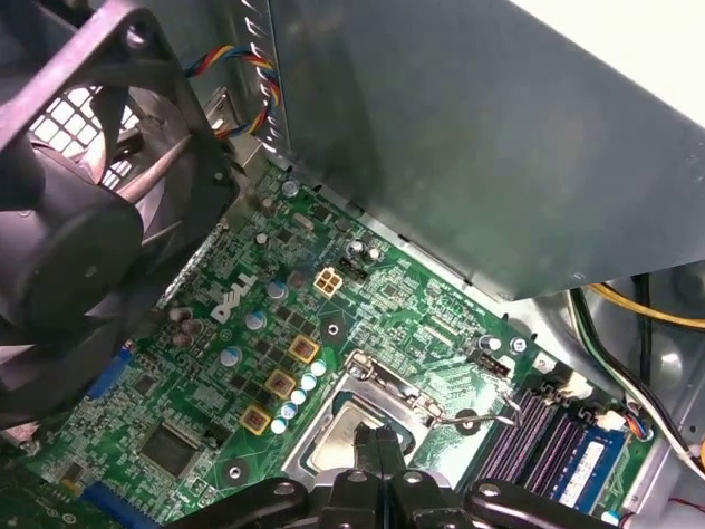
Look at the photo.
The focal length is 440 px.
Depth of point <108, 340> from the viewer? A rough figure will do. about 14 cm
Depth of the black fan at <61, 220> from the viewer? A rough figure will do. about 9 cm
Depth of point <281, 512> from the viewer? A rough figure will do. about 9 cm
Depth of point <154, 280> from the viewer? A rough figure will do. about 15 cm
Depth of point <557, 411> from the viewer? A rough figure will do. about 20 cm
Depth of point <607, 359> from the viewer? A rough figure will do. about 21 cm
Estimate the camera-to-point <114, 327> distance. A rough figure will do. about 14 cm
